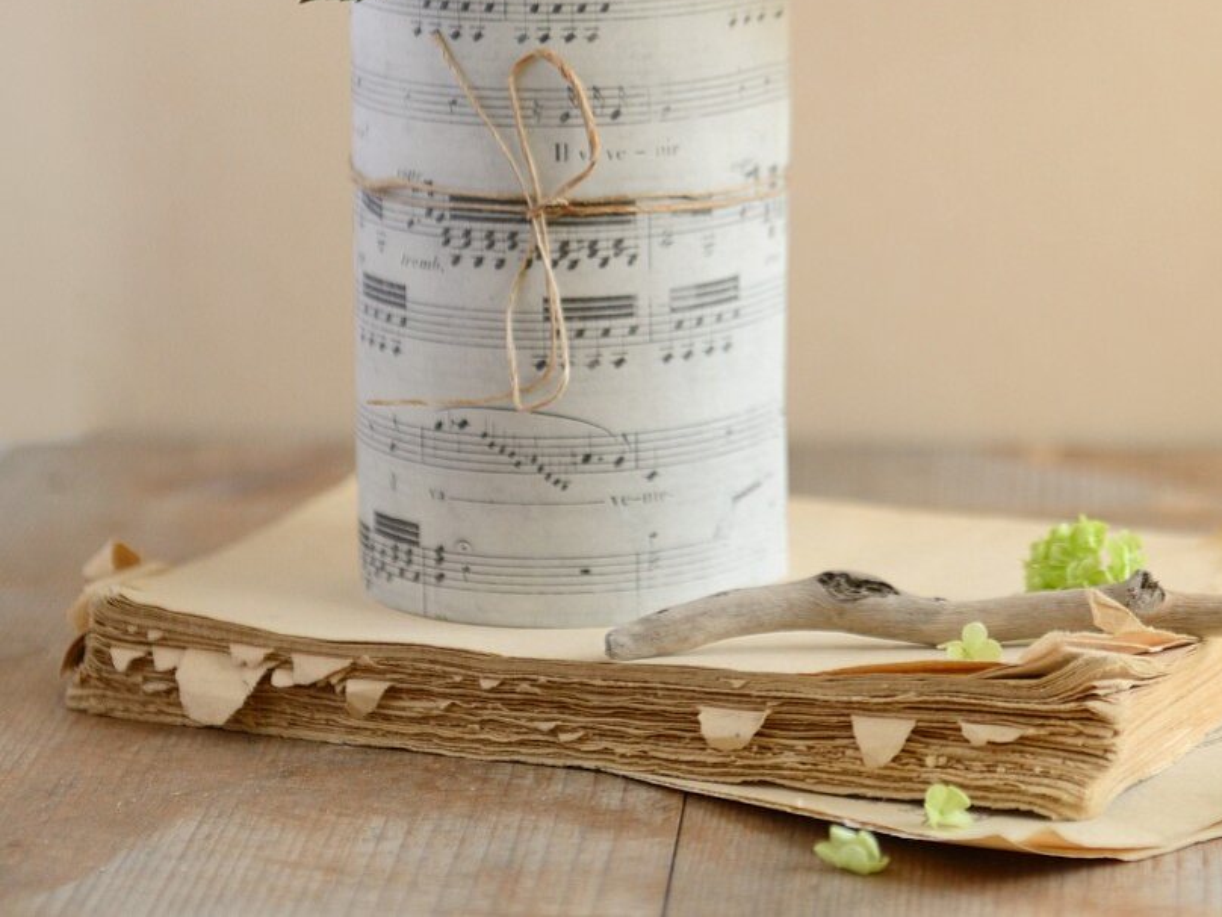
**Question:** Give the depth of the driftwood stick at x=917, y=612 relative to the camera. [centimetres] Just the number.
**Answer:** 59.2

